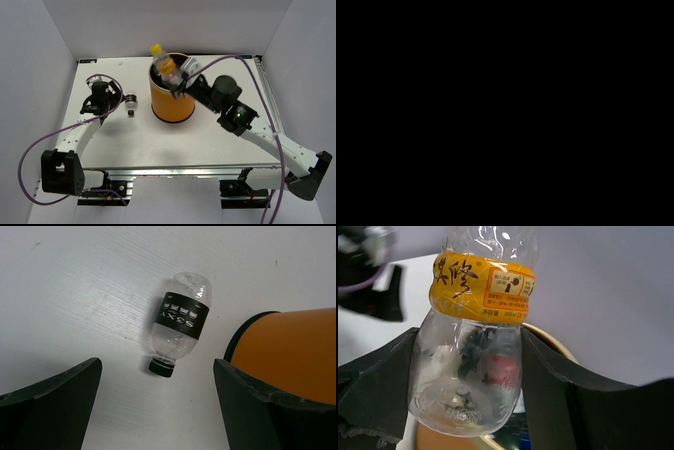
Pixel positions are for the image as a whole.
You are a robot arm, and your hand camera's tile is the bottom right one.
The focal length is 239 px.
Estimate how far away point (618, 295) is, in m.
0.58
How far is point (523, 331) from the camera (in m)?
0.14
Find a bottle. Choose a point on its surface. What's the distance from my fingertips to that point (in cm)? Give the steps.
Where the fingertips would meet: pixel (469, 334), depth: about 14.9 cm
Bottle: pixel (482, 340), depth: about 11.6 cm
Ahead = object depth - fingertip depth = 11.6 - 14.9 = -3.3 cm
Right of the fingertips: about 0.8 cm
Down from the fingertips: about 0.0 cm
Total distance = sqrt(ahead^2 + right^2 + down^2) = sqrt((-3.3)^2 + 0.8^2 + 0.0^2) = 3.4 cm
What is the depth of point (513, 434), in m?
0.35
